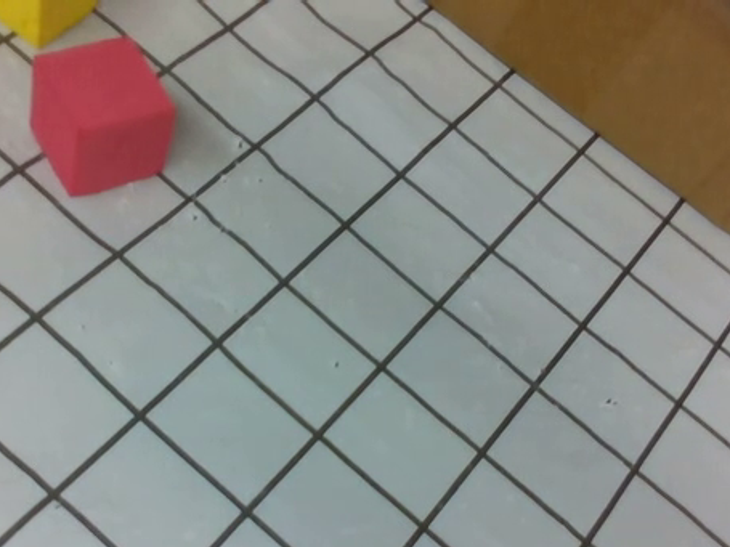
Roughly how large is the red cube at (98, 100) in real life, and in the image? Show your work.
Physical span: about 4.9 cm
Endpoints: (85, 45), (120, 185)
Span in pixels = sqrt((120 - 85)^2 + (185 - 45)^2) = 144 px
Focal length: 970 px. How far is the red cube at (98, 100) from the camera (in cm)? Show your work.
Distance = focal length * physical span / span in pixels = 970 * 4.9 / 144 = 33.0 cm
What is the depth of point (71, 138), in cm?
32.0
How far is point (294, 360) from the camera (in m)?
0.341
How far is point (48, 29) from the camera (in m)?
0.367
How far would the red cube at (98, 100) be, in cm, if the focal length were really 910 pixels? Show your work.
Distance = focal length * physical span / span in pixels = 910 * 4.9 / 144 = 31.0 cm
